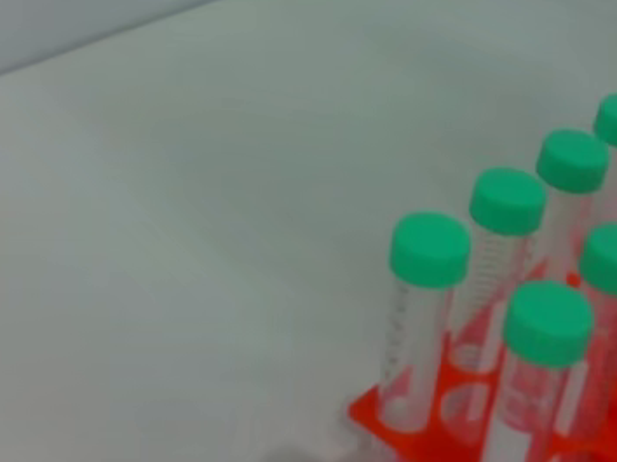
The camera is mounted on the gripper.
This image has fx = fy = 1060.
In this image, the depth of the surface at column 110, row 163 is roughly 51 centimeters.
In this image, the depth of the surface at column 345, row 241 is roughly 48 centimeters.
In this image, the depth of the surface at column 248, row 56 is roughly 61 centimeters.
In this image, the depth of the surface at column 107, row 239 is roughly 46 centimeters.
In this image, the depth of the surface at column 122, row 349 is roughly 41 centimeters.
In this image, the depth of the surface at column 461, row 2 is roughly 71 centimeters.
